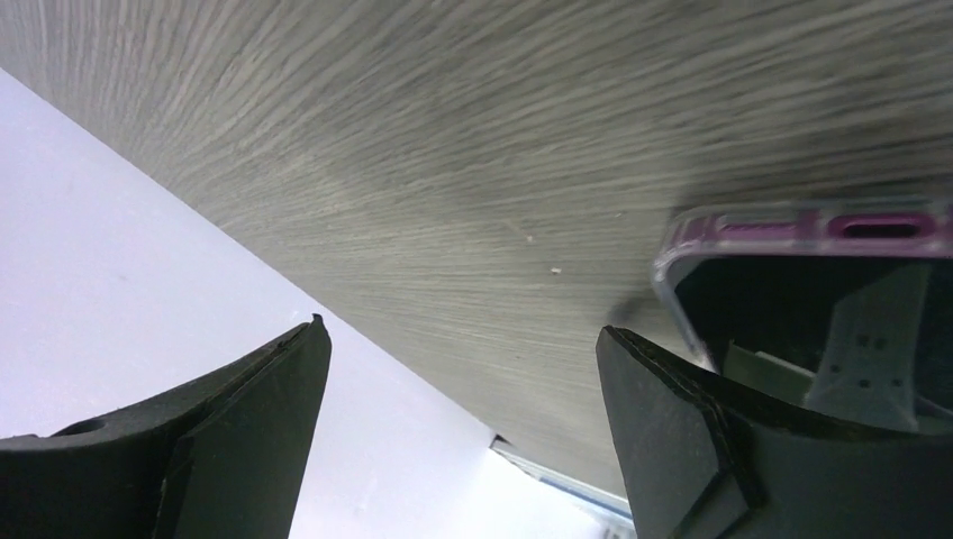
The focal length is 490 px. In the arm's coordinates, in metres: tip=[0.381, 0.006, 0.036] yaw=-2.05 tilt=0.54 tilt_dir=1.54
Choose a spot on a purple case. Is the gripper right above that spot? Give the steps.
Purple case: pixel (864, 227)
Spot straight below the gripper: (500, 271)
Gap right in the picture ≈ 0.059 m
Gap up in the picture ≈ 0.081 m
Picture right, in the arm's axes = (cos(yaw), sin(yaw)) = (cos(-2.05), sin(-2.05)) = (-0.461, -0.887)
Picture up, in the arm's axes = (-sin(yaw), cos(yaw)) = (0.887, -0.461)
Move = gap right * picture right + gap up * picture up = 0.059 * (-0.461, -0.887) + 0.081 * (0.887, -0.461) = (0.045, -0.090) m
Goal = tip + move = (0.381, 0.006) + (0.045, -0.090) = (0.426, -0.084) m
Length of the move = sqrt(0.045^2 + (-0.090)^2) = 0.101 m
Lined up (within 0.02 m)? 0.101 >= 0.02, so no
